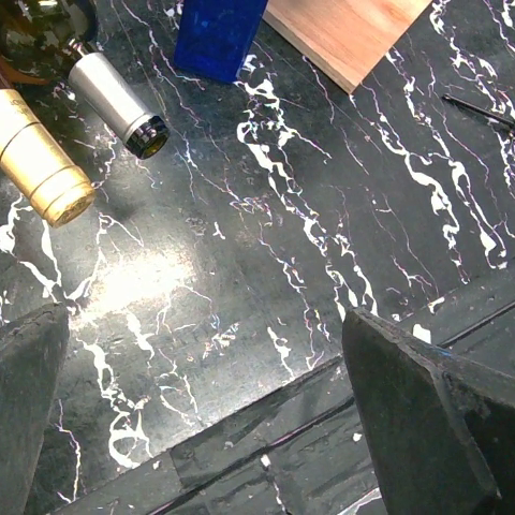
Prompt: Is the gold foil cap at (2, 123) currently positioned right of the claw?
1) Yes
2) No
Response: 2

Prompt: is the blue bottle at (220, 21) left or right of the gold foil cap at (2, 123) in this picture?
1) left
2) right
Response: 2

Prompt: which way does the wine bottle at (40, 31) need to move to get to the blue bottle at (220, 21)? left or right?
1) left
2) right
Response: 2

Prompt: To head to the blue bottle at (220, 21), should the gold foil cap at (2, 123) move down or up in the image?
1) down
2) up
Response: 2

